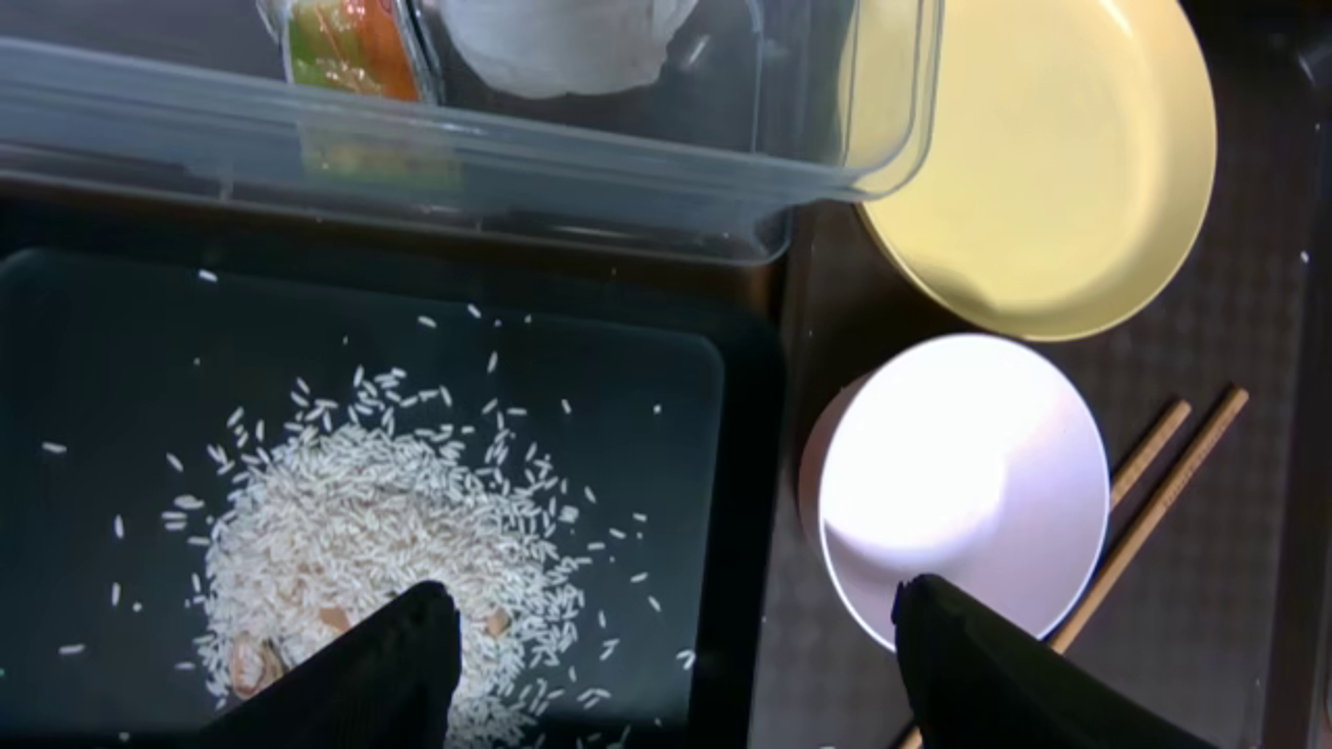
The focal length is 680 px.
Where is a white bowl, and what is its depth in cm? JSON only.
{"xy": [964, 477], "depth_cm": 28.7}
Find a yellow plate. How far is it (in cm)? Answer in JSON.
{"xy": [1037, 227], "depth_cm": 30.1}
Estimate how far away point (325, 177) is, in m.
0.230
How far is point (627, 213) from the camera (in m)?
0.242
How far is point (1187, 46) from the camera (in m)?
0.299
